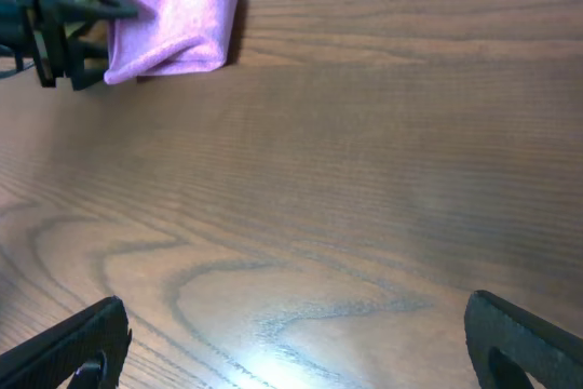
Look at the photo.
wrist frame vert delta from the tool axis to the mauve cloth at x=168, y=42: 6.3 centimeters up
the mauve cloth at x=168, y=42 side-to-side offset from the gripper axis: 11.9 centimeters left
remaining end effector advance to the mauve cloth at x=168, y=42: 29.7 centimeters
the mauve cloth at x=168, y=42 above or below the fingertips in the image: above
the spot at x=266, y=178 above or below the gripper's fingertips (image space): above
